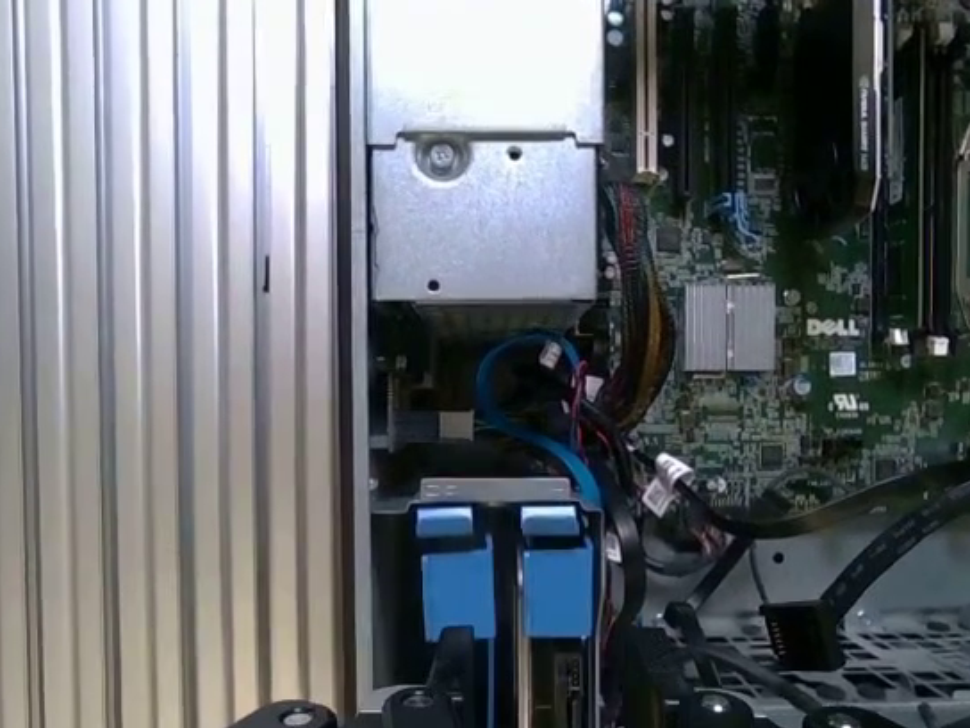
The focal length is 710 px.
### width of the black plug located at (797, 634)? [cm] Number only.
1.4

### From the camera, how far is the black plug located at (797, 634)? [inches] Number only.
5.9

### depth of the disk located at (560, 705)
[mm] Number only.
214

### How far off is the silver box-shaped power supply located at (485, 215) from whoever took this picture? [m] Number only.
0.194

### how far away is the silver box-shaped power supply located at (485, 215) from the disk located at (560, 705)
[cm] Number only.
14.6

